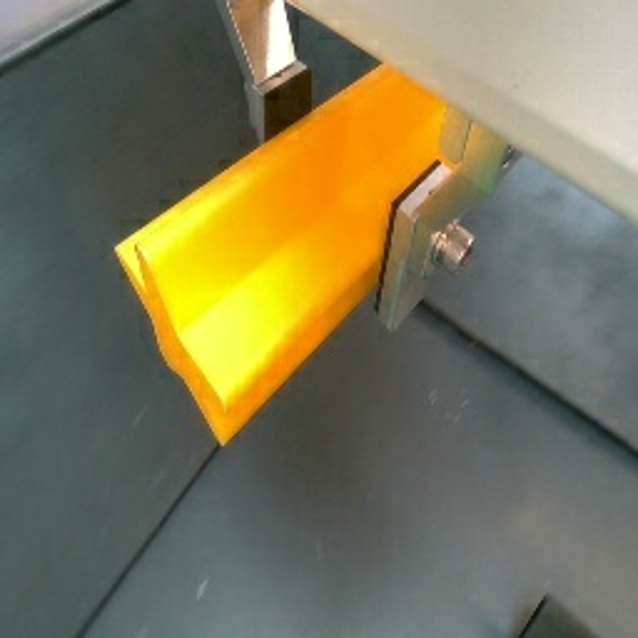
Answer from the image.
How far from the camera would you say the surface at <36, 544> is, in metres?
The surface at <36, 544> sits about 0.217 metres away.
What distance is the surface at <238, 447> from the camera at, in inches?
Around 11.3 inches.
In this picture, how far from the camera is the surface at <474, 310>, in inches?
Maybe 12.5 inches.
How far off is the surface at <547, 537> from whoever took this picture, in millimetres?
Approximately 260 millimetres.
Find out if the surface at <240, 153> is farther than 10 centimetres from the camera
Yes
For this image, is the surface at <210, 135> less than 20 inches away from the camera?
Yes
